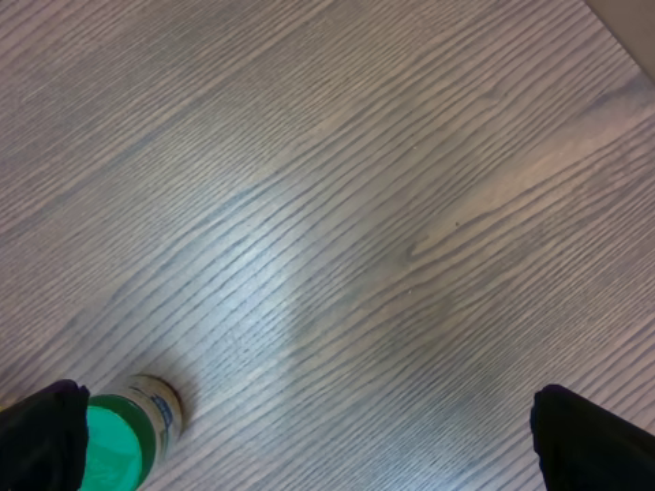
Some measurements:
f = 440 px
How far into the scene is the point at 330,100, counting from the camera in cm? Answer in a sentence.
The camera is 36.8 cm from the point at 330,100.
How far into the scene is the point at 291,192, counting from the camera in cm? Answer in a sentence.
The camera is 36.1 cm from the point at 291,192.
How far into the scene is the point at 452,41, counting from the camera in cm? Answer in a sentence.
The camera is 37.5 cm from the point at 452,41.
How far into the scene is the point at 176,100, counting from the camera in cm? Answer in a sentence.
The camera is 36.3 cm from the point at 176,100.
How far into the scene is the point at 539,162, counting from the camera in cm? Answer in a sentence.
The camera is 37.1 cm from the point at 539,162.
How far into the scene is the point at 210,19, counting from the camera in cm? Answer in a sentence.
The camera is 36.9 cm from the point at 210,19.
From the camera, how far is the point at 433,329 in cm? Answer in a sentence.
The point at 433,329 sits about 35.8 cm away.
